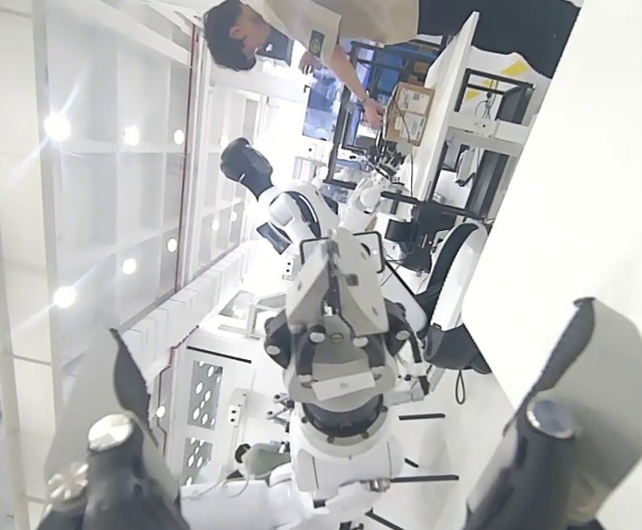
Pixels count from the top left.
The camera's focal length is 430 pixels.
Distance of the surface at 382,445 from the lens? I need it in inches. Close to 12 in.
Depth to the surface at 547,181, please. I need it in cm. 45 cm, roughly.
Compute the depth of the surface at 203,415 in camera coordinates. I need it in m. About 5.37 m from the camera.
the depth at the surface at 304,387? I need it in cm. It's about 24 cm away.
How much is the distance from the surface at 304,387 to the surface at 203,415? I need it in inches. The distance is about 226 in.
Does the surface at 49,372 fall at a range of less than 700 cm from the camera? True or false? True
